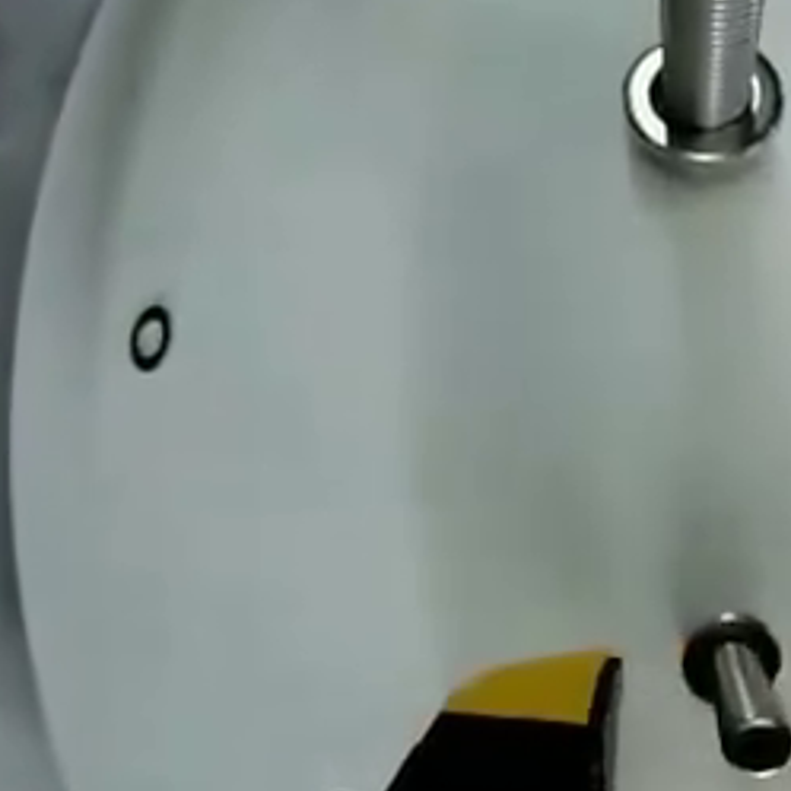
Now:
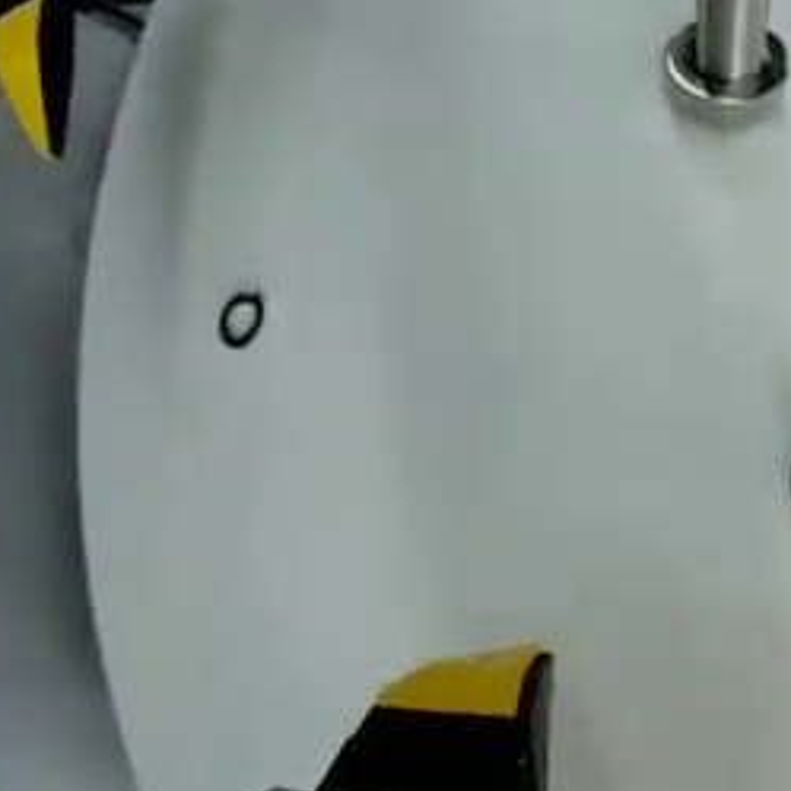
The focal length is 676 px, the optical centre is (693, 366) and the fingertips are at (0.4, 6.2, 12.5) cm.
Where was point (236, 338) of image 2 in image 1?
[145, 358]
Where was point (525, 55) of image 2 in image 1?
[474, 56]
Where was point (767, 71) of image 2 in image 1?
[752, 119]
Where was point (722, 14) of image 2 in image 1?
[693, 50]
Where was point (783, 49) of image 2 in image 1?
[777, 80]
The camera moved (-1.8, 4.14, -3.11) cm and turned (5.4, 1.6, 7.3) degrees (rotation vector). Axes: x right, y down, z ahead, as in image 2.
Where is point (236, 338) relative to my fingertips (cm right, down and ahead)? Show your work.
In image 1: (145, 358)
Lens distortion: too large to triangulate
Depth by eye ≈ 17.1 cm
Right of the camera ≈ -13.9 cm
Down from the camera ≈ -0.9 cm
From the fingertips = (right, down, depth) − fingertips = (-13.9, -0.9, 17.1) − (0.4, 6.2, 12.5) = (-14.3, -7.1, 4.6) cm
If I closed now, would that point be between the fingertips? no
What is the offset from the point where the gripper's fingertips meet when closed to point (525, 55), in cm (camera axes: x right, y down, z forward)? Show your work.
In image 1: (474, 56)
Lens distortion: large, but it has little effect on this depth
Corrected for the turn = (474, 56) rotated by (-5.4, -1.6, -7.3) degrees = (428, 158)
Parallax in y = 158 − 55 = 103 px
Pixels from centre = 158 − 366 = -208 px
Depth = (focal length × move down − pixels from centre × move ahead) ÷ parallax = (676 × 4.14 − (-208) × (-3.11)) ÷ 103 = (2798.64 − 646.88) ÷ 103 = 2151.76 ÷ 103 = 20.9 cm
Right of the camera ≈ -5.8 cm
Down from the camera ≈ -10.7 cm
From the fingertips = (right, down, depth) − fingertips = (-5.8, -10.7, 20.9) − (0.4, 6.2, 12.5) = (-6.2, -16.9, 8.4) cm
If I closed now, would that point be between the fingertips? no
